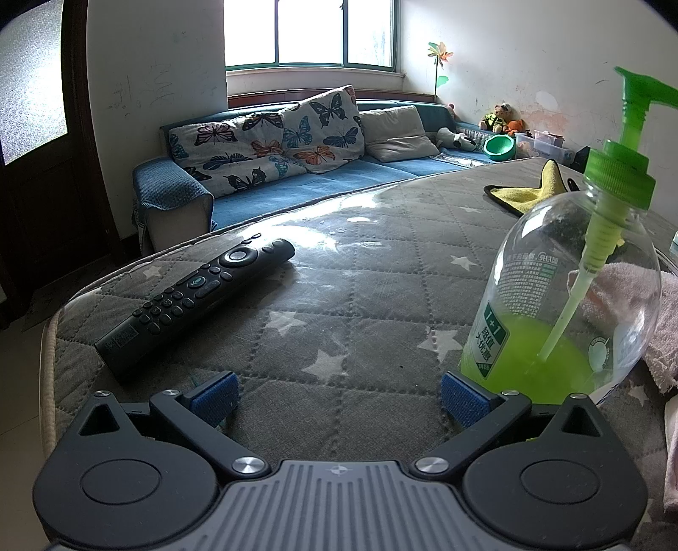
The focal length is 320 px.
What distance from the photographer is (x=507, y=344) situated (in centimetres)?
10.9

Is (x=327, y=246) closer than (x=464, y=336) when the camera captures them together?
No

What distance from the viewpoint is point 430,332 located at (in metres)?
0.181

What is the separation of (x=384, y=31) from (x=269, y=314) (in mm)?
3313

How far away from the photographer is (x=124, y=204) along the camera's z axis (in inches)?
50.14

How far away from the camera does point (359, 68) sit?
2232 mm

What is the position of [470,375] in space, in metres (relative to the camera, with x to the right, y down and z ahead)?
(0.060, 0.035, 0.134)

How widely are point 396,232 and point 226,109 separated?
1.581m

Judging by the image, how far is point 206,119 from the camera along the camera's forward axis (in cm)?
126.7

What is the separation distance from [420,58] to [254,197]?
7.817 feet

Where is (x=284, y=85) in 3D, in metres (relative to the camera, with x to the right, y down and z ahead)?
(-0.424, -1.623, 1.970)

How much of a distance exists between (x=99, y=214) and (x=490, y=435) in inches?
68.28

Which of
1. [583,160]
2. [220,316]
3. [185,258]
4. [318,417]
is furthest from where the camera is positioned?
[583,160]

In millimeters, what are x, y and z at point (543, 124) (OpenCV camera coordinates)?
(1514, -1316, 1733)

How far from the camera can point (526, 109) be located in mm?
1781

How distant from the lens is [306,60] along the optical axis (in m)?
2.033

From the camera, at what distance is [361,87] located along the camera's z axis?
2337mm

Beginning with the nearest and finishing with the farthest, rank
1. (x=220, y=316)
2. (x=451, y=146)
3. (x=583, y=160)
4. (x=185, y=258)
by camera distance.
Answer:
1. (x=220, y=316)
2. (x=185, y=258)
3. (x=583, y=160)
4. (x=451, y=146)

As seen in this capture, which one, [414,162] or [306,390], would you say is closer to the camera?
[306,390]

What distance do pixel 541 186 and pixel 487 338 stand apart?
43.1 centimetres

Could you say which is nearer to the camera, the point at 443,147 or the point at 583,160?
the point at 583,160

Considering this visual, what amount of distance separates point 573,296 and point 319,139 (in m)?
1.668

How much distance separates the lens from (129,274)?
230 millimetres
